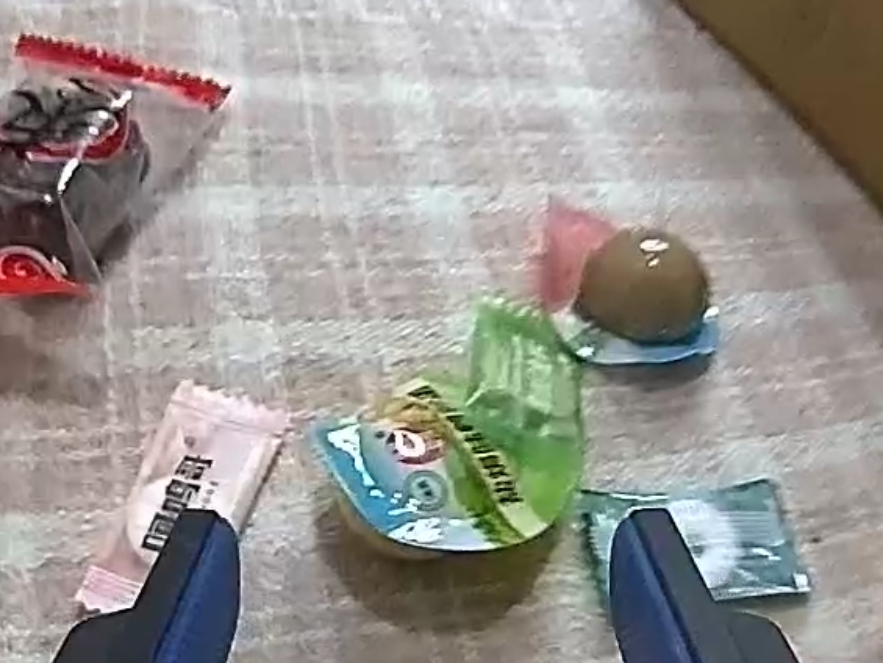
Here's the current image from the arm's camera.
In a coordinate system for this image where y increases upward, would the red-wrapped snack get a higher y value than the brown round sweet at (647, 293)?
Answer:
yes
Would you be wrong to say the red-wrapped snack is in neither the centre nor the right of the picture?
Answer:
no
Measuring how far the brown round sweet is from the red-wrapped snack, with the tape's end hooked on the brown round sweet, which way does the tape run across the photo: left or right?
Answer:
left
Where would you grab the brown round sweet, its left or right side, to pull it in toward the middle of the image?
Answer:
left
